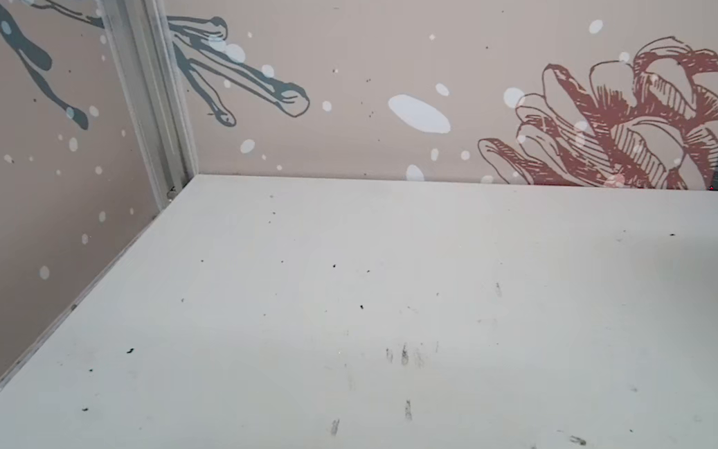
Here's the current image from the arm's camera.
Identify the one closer to the camera: the surface at (356, 24) or the surface at (35, 407). Tell me briefly.
It's the surface at (35, 407).
From the surface at (526, 148), how far is the surface at (382, 271)? Tell me briefly.
It's about 0.222 meters.
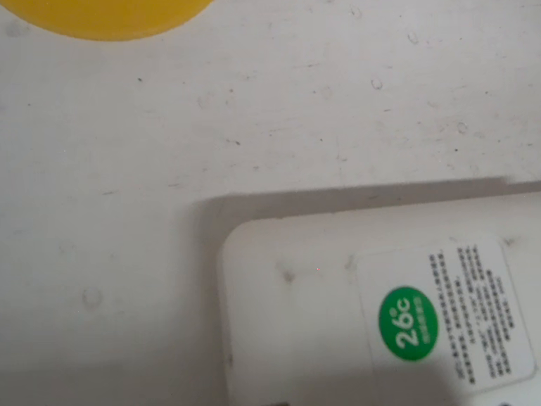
Identify the one closer to the camera: the surface at (525, 345) or the surface at (319, 60). Tell me briefly.
It's the surface at (525, 345).
From the surface at (525, 345), how far is the surface at (349, 12)? Tell me briefly.
It's about 0.106 meters.
